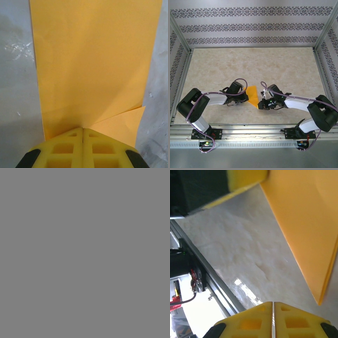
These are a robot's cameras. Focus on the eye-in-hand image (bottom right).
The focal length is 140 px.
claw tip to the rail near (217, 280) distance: 21 cm
